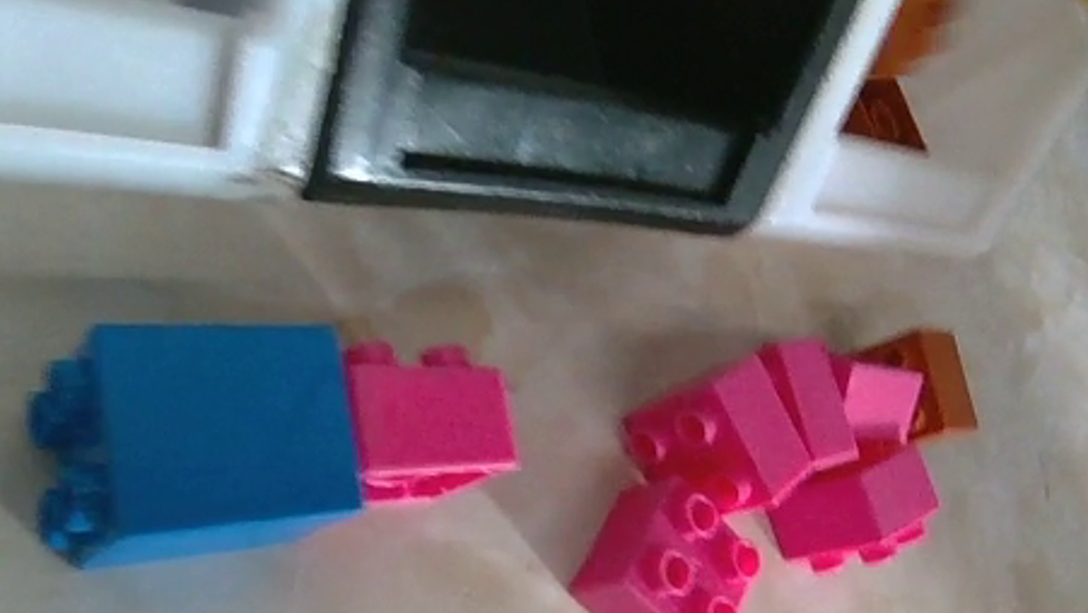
The span of the pink brick at (720, 433) from edge to edge is 33 mm.
A string stretched from the pink lego at (664, 578) to the blue lego at (199, 438) would measure 101 mm.
Comparing how far the pink brick at (720, 433) and the blue lego at (199, 438) are from the camera, the farther is the pink brick.
